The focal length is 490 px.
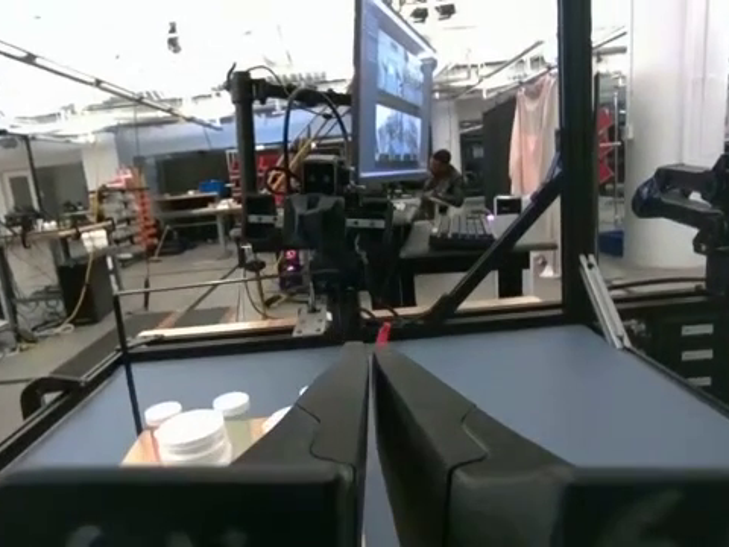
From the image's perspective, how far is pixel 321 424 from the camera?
0.07m

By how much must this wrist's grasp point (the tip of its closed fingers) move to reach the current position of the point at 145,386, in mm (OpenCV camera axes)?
(-258, 113, 445)

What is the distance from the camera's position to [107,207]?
407.6cm

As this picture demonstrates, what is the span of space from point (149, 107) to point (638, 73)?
3.77 metres

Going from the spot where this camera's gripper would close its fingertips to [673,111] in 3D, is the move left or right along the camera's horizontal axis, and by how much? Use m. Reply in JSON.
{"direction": "right", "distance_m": 1.937}

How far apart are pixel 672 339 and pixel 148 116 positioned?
4529 mm

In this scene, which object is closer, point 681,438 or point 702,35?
point 681,438

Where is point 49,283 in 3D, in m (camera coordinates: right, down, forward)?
(-2.636, 0.083, 3.893)

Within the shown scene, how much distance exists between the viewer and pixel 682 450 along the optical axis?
0.38 metres

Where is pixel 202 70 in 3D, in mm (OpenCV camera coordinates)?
(-1407, -1758, 4168)

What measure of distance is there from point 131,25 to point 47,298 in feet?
7.71

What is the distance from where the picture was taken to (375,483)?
368 mm

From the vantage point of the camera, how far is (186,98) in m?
4.22

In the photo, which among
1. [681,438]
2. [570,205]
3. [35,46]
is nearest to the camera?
[681,438]

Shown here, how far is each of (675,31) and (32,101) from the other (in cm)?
486.2

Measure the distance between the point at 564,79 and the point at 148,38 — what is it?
4267 mm

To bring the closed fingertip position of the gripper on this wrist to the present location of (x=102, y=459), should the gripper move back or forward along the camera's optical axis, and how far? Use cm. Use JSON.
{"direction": "forward", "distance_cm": 31.6}

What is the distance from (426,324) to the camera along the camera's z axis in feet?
2.21

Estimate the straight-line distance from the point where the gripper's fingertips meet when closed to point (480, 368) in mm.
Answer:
432

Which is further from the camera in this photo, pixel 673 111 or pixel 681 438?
pixel 673 111

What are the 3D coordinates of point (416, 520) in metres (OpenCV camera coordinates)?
(0.007, 0.036, 0.072)

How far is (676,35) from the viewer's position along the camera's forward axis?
316.0 centimetres

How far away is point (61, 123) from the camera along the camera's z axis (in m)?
4.18

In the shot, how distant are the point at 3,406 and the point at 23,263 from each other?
230.6 centimetres

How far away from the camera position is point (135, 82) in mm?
4112

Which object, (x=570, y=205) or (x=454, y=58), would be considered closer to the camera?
(x=570, y=205)

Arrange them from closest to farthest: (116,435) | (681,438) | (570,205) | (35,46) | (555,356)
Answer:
1. (681,438)
2. (116,435)
3. (555,356)
4. (570,205)
5. (35,46)
